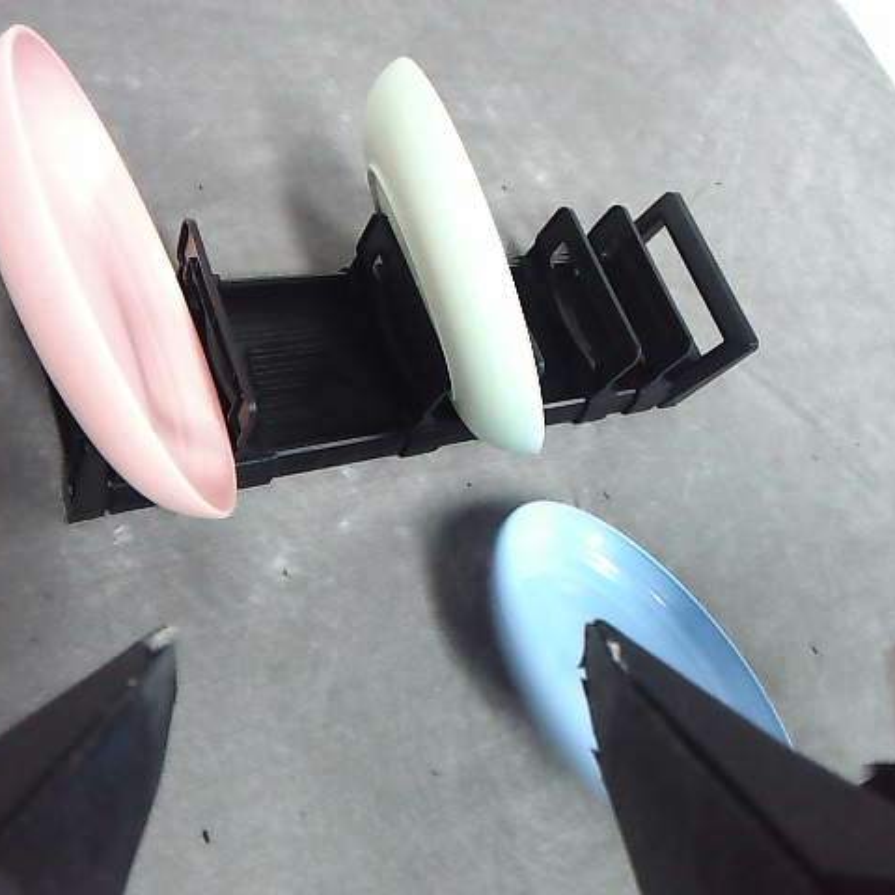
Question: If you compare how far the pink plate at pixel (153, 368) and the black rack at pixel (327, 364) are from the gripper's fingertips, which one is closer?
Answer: pink plate

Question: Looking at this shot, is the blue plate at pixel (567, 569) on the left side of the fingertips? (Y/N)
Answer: N

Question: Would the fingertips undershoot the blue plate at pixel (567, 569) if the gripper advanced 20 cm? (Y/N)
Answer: Y

